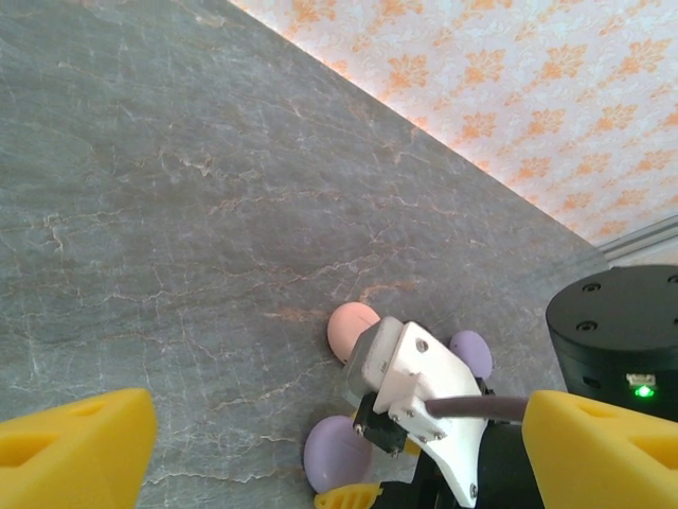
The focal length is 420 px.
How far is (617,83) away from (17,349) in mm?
670

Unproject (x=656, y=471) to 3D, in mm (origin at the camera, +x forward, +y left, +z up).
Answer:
(60, -46, -31)

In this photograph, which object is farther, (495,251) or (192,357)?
(495,251)

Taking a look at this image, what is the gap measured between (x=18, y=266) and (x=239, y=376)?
0.133 m

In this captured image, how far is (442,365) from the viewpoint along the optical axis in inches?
7.63

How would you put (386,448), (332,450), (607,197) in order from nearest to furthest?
(386,448) < (332,450) < (607,197)

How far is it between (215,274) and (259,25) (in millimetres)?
290

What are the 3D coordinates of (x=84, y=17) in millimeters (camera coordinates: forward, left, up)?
(298, 180, 171)

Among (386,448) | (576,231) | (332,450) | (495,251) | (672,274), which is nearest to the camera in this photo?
(672,274)

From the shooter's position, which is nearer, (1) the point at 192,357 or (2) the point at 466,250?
(1) the point at 192,357

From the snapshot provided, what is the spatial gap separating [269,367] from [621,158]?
0.659 meters

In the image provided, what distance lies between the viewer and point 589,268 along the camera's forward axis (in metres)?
0.737

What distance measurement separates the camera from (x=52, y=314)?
0.211m

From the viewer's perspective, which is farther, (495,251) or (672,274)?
(495,251)

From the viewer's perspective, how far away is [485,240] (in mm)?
536

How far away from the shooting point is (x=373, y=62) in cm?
50.0

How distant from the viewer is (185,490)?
215 mm

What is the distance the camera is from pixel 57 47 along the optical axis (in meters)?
0.275

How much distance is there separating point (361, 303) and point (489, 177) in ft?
1.262

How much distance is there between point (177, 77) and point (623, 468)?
0.359 metres

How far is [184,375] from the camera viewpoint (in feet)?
0.784

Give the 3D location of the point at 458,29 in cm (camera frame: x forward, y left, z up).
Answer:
(46.8, -14.1, 25.6)

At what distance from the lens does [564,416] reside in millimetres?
78
